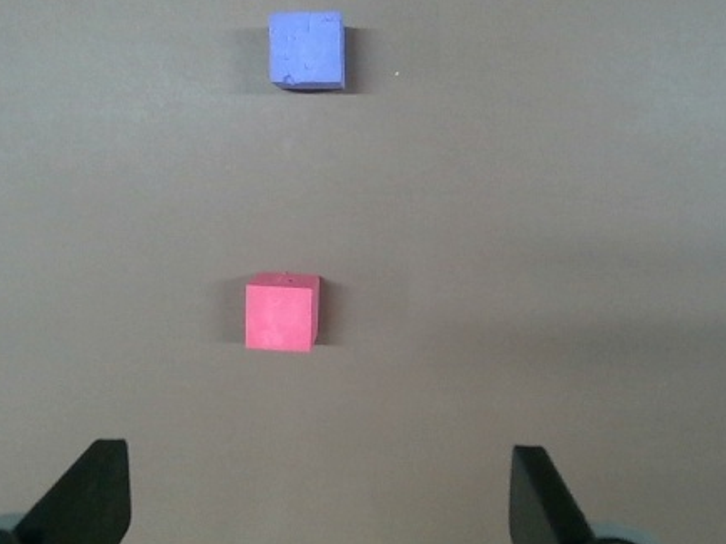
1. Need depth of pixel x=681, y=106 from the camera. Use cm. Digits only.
59.7
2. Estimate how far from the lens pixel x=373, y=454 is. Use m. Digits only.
0.669
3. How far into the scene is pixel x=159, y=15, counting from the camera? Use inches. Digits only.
23.5
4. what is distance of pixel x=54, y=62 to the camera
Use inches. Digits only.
23.9
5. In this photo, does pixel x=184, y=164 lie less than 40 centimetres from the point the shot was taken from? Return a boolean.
False
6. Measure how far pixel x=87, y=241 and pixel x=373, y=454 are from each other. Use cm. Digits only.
35.7
